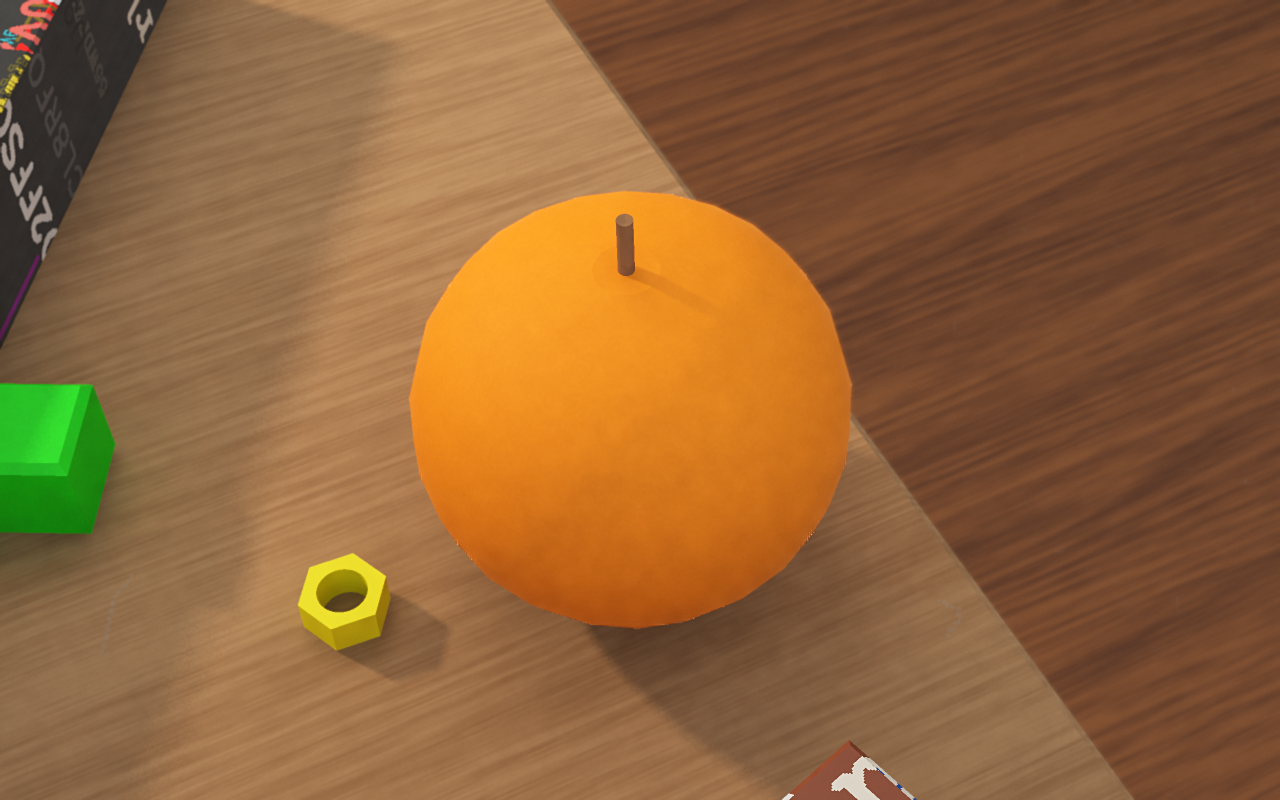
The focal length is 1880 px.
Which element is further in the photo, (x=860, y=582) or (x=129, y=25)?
(x=129, y=25)

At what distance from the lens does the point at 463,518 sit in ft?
0.911

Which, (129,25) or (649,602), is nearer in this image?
(649,602)

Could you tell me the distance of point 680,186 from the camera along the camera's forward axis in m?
0.372

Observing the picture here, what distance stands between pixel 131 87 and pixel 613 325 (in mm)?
173

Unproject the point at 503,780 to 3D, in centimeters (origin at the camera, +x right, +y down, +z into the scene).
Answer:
(-2.1, 5.9, 29.0)

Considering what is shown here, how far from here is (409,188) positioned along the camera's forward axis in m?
0.373

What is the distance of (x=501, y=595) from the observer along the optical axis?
31.2 centimetres

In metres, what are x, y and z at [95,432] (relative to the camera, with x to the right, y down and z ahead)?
(-0.093, 0.006, 0.321)

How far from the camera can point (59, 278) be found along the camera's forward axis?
359mm

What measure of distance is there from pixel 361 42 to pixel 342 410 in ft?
0.332

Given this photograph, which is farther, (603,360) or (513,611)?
(513,611)

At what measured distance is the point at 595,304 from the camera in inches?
10.53

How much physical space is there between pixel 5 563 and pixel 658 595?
0.386 feet

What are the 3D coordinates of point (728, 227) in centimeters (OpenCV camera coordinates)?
(1.3, -2.6, 28.3)

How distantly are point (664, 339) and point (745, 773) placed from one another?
72mm

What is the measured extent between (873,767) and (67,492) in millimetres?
158

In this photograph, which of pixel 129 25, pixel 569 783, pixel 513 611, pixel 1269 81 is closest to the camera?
pixel 569 783

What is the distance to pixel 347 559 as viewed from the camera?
30.9cm

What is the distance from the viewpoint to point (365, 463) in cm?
33.0

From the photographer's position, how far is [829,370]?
279 mm

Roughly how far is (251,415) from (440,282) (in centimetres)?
4.5

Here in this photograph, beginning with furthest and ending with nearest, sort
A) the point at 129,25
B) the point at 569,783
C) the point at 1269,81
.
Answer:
the point at 1269,81, the point at 129,25, the point at 569,783
